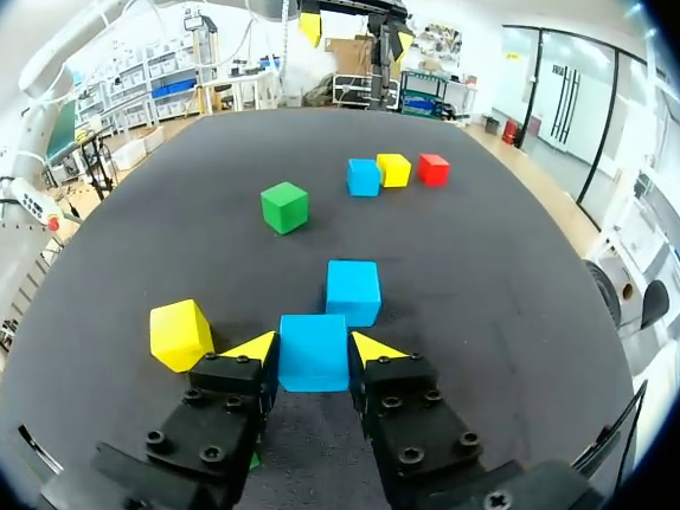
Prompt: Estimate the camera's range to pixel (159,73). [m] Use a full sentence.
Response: Measured from the camera, pixel (159,73) is 2.57 m away.

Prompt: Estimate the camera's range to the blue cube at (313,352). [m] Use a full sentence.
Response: Measured from the camera, the blue cube at (313,352) is 0.10 m away.

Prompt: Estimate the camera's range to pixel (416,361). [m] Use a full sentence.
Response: Measured from the camera, pixel (416,361) is 0.08 m away.

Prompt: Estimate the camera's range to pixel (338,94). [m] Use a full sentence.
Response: Measured from the camera, pixel (338,94) is 3.08 m away.

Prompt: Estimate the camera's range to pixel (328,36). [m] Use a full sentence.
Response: Measured from the camera, pixel (328,36) is 2.73 m away.

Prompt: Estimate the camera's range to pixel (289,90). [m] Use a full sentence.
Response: Measured from the camera, pixel (289,90) is 3.30 m away.

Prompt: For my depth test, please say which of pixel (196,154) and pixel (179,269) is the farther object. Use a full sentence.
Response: Of pixel (196,154) and pixel (179,269), the one with the larger depth is pixel (196,154).

